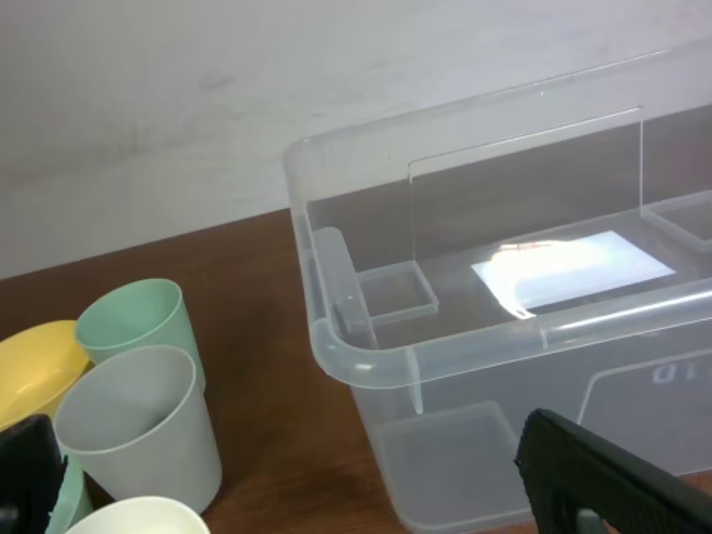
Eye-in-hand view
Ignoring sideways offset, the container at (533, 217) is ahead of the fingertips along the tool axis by 0.328 metres.
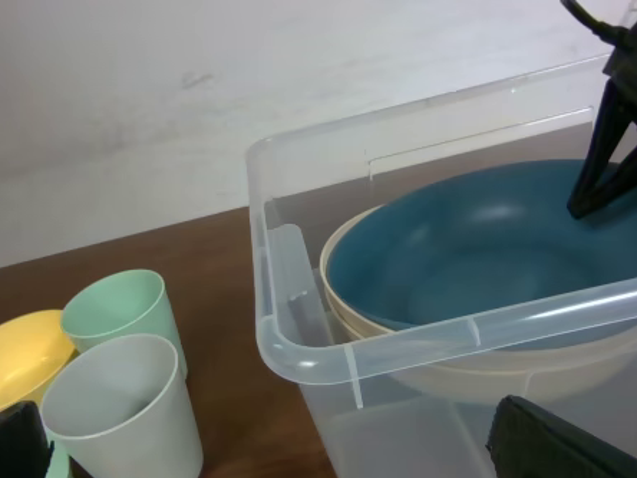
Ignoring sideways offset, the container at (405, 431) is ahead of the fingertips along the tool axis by 0.077 metres.
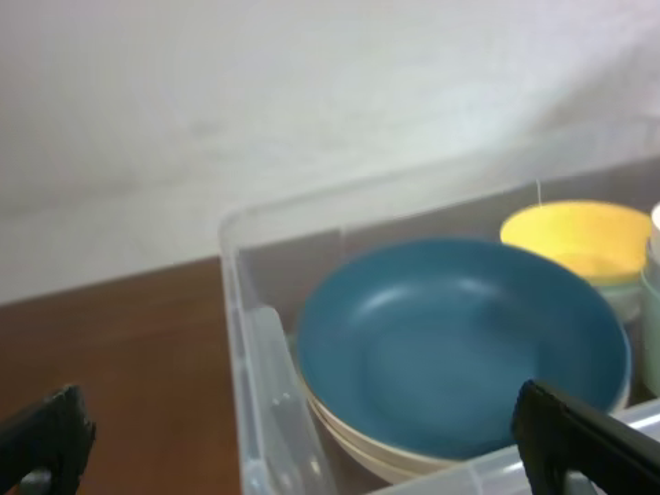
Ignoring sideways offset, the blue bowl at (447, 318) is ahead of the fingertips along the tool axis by 0.234 metres.
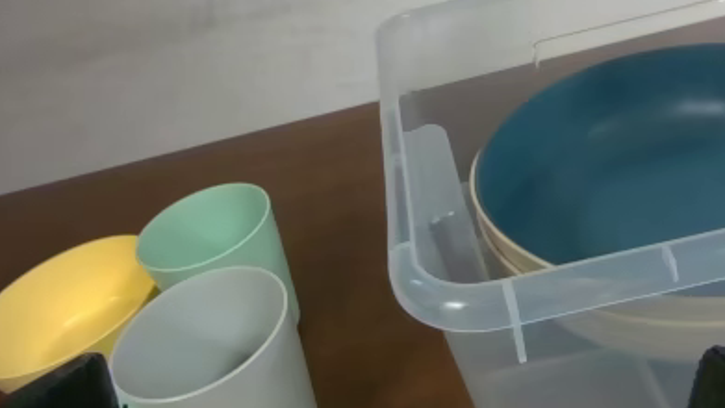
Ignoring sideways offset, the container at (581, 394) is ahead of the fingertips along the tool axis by 0.077 metres.
